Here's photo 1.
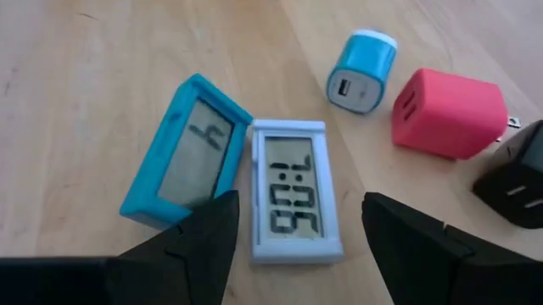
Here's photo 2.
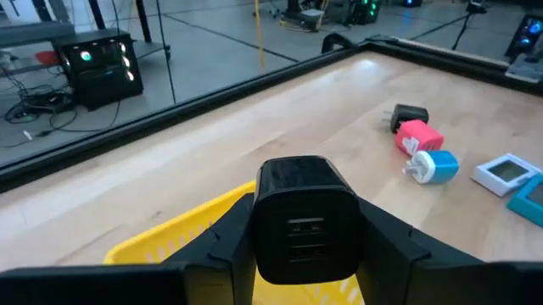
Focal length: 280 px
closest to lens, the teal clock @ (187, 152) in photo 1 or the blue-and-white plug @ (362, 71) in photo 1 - the teal clock
